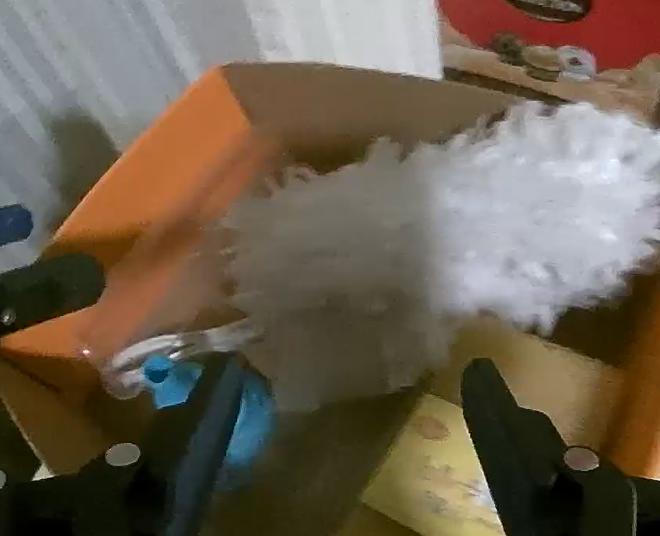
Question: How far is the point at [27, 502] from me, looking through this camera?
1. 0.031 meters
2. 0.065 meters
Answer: 2

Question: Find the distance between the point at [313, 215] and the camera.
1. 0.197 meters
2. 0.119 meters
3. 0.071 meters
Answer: 1

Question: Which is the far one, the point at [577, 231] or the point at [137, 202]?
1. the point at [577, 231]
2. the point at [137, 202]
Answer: 2

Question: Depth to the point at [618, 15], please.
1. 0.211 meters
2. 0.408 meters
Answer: 2

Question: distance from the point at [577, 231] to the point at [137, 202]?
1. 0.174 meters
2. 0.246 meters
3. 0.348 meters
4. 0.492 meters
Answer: 2

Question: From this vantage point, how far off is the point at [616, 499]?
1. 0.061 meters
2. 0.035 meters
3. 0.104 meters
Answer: 1

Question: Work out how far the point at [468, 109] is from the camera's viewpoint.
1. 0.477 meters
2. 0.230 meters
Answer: 2

